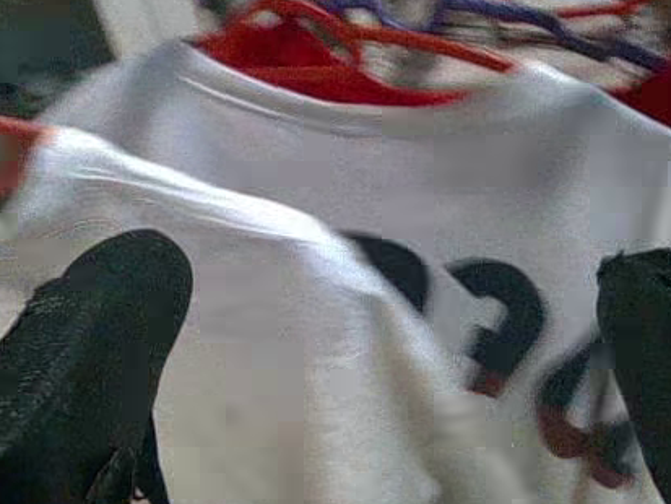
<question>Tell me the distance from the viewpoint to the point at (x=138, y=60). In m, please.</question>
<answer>0.319</answer>
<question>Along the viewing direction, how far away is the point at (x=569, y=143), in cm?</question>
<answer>26.6</answer>
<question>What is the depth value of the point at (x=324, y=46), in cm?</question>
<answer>32.3</answer>
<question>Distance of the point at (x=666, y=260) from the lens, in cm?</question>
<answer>8.9</answer>
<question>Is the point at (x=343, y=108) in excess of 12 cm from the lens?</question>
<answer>yep</answer>
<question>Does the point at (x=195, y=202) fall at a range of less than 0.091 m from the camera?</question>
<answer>nope</answer>
